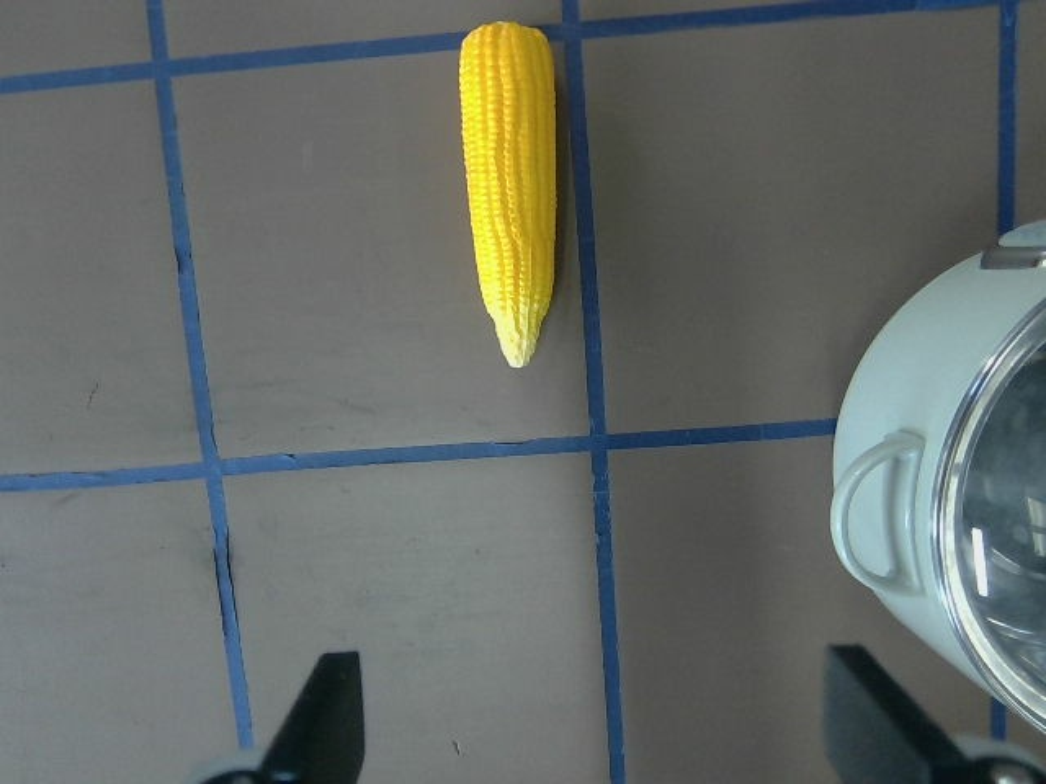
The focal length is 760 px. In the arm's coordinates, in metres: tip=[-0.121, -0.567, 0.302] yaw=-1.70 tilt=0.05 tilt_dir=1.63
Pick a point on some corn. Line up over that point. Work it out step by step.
Corn: at (507, 56)
Where the gripper would land: (572, 432)
Offset right in the image ~ -0.034 m
Offset up in the image ~ 0.204 m
Image right, in the arm's axes = (cos(yaw), sin(yaw)) = (cos(-1.70), sin(-1.70)) = (-0.129, -0.992)
Image up, in the arm's axes = (-sin(yaw), cos(yaw)) = (0.992, -0.129)
Move = offset right * image right + offset up * image up = -0.034 * (-0.129, -0.992) + 0.204 * (0.992, -0.129) = (0.207, 0.007) m
Goal = tip + move = (-0.121, -0.567) + (0.207, 0.007) = (0.086, -0.560) m
Distance to move = sqrt(0.207**2 + 0.007**2) = 0.207 m
Lined up to begin with (within 0.02 m)? 0.207 >= 0.02, so no
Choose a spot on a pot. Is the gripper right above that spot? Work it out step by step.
Pot: at (938, 502)
Where the gripper would land: (572, 432)
Offset right in the image ~ 0.152 m
Offset up in the image ~ -0.007 m
Image right, in the arm's axes = (cos(yaw), sin(yaw)) = (cos(-1.70), sin(-1.70)) = (-0.129, -0.992)
Image up, in the arm's axes = (-sin(yaw), cos(yaw)) = (0.992, -0.129)
Move = offset right * image right + offset up * image up = 0.152 * (-0.129, -0.992) + (-0.007) * (0.992, -0.129) = (-0.027, -0.150) m
Goal = tip + move = (-0.121, -0.567) + (-0.027, -0.150) = (-0.148, -0.717) m
Distance to move = sqrt((-0.027)**2 + (-0.150)**2) = 0.152 m
Lined up (within 0.02 m)? 0.152 >= 0.02, so no
